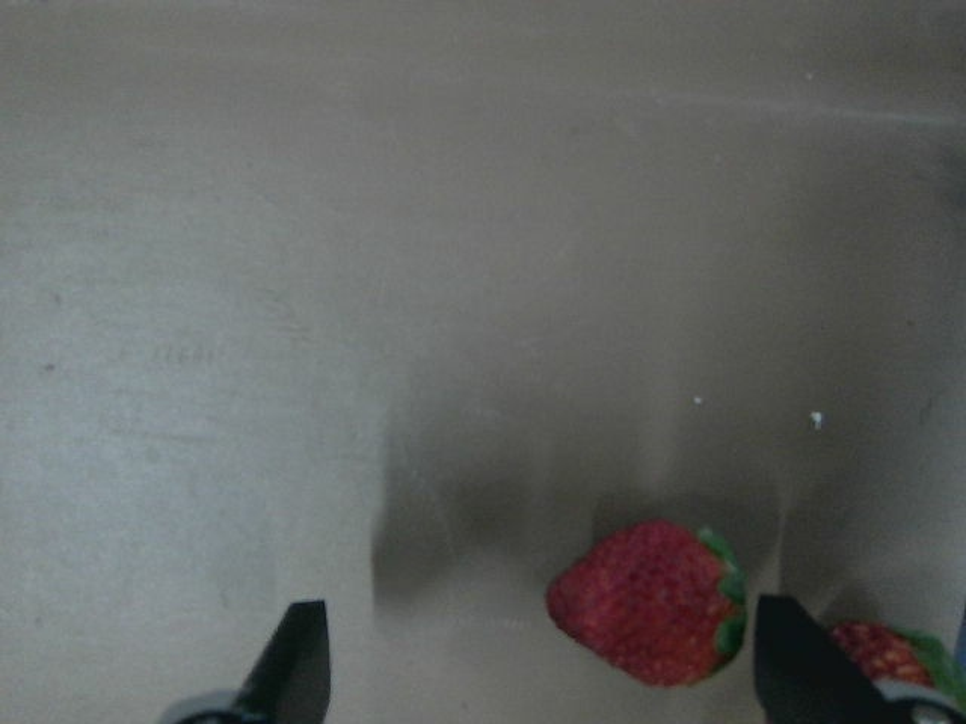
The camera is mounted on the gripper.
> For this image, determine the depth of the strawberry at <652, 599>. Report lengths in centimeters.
14.1
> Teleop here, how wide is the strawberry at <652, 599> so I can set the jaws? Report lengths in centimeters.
3.5
